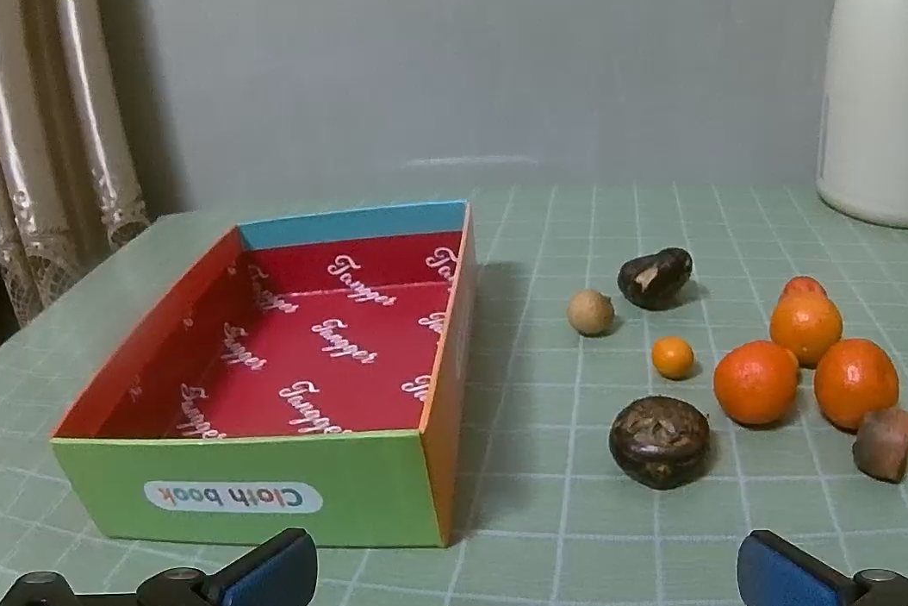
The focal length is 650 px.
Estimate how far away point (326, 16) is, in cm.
57.6
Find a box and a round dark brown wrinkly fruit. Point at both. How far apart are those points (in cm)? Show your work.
Box: at (293, 385), depth ≈ 34.0 cm
Round dark brown wrinkly fruit: at (661, 436), depth ≈ 25.6 cm
Offset in the image plane ≈ 18.4 cm
Depth offset = 34.0 − 25.6 = 8.4 cm
Total distance = √(offset in the image plane² + depth offset²) = √(18.4² + 8.4²) = 20.2 cm
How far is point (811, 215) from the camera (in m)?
0.513
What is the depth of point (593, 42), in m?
0.562
